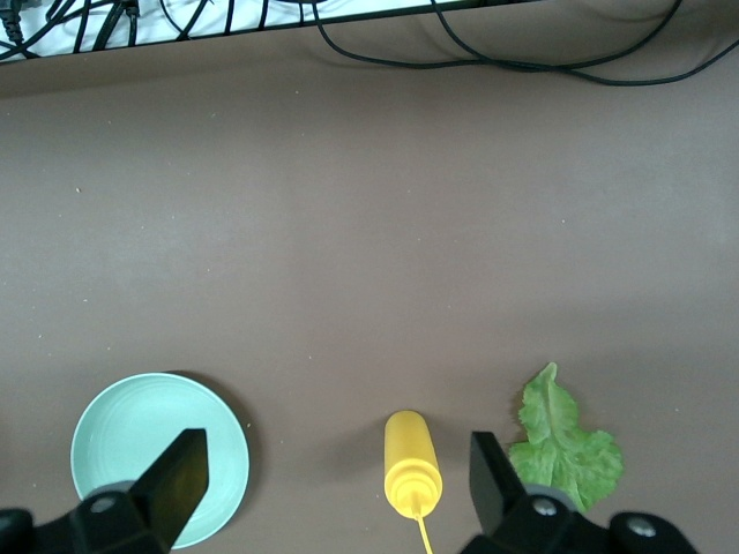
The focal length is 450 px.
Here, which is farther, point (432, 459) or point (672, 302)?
point (672, 302)

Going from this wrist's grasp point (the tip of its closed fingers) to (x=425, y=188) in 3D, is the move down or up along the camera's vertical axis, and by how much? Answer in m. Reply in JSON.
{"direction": "up", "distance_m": 0.159}

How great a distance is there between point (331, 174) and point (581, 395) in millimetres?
370

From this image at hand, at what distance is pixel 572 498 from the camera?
0.493 metres

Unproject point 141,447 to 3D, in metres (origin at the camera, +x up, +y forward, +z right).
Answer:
(-0.193, 0.508, -0.265)

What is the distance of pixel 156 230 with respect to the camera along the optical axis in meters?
0.504

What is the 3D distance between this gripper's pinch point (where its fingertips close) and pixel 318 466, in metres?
0.380

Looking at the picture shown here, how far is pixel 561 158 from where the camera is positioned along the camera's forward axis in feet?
1.593

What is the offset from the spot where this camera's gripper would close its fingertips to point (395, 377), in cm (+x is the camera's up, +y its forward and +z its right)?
(-5.1, 33.7, 3.7)

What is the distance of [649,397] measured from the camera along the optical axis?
0.492 metres

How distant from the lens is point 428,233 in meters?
0.493

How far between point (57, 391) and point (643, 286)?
0.676m

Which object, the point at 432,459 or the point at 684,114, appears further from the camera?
the point at 684,114

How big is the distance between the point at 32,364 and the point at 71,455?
0.382 ft

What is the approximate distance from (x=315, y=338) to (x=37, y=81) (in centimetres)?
43.0

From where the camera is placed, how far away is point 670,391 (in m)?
0.491

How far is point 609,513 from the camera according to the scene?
0.500 m

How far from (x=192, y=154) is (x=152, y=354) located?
0.233m

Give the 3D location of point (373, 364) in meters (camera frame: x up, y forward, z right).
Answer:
(-0.095, 0.501, 0.001)

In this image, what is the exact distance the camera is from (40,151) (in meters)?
0.505

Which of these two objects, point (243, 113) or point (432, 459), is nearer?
point (432, 459)

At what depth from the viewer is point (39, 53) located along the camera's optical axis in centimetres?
50.1

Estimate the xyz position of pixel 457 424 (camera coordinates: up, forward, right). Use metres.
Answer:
(-0.163, 0.501, 0.096)

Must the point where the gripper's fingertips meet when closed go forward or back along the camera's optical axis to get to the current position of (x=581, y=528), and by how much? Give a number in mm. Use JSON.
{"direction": "back", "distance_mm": 62}

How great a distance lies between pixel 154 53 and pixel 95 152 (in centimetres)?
13.0
